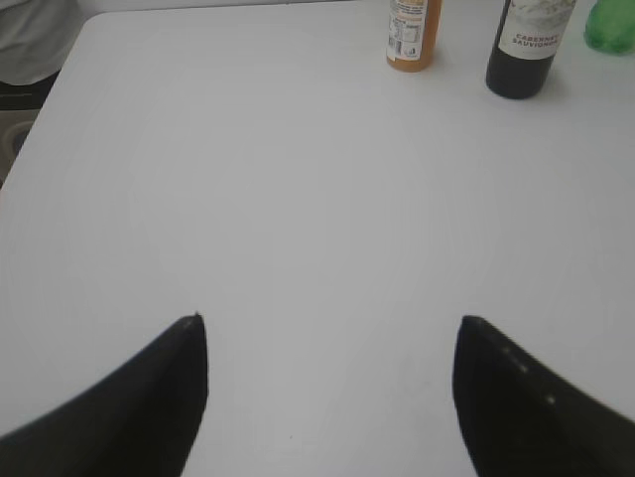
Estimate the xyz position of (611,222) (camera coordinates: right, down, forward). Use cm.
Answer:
(22.8, 0.0, 38.1)

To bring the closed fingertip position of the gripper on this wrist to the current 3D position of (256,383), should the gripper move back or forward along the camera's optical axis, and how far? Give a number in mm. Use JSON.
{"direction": "forward", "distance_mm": 190}

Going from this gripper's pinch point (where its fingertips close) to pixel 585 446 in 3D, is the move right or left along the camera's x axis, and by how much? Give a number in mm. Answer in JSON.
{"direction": "right", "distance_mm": 34}

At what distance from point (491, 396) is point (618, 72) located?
0.524 m

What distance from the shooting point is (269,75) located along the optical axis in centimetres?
51.0

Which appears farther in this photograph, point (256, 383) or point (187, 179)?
point (187, 179)

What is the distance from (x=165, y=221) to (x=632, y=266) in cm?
35.1

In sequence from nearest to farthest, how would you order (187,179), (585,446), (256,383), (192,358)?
(585,446) < (192,358) < (256,383) < (187,179)

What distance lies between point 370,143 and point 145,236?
21.0 cm

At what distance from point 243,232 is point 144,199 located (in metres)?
0.092

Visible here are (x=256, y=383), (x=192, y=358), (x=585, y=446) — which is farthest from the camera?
(x=256, y=383)

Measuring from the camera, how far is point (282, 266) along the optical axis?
363mm

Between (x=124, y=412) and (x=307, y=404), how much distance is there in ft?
0.782

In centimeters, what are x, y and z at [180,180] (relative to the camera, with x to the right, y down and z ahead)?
(-11.8, -3.6, 41.8)

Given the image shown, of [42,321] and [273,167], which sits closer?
[42,321]

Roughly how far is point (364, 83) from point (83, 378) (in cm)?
36.1

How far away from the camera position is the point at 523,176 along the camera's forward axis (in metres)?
0.414

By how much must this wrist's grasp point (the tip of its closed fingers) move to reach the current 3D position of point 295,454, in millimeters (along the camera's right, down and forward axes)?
(-16, 98, 164)

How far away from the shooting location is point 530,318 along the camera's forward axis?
33.1cm

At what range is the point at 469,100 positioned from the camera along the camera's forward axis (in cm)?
47.9

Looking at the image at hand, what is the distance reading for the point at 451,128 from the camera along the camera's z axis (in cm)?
45.5

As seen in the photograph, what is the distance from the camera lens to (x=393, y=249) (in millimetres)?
370

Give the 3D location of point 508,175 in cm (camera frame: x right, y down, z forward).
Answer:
(16.2, -4.0, 41.6)

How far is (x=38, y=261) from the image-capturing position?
368 millimetres

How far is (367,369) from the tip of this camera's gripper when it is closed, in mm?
204

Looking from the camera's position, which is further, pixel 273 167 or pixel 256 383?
pixel 273 167

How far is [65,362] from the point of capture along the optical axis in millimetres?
320
